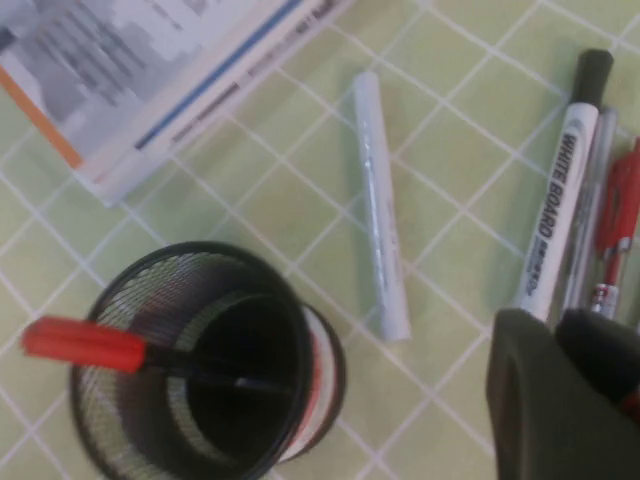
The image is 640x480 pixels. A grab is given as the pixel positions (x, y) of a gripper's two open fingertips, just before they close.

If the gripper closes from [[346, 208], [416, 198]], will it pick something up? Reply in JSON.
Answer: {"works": true}

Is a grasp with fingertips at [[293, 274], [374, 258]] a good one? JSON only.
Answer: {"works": false, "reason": "finger_hits_object"}

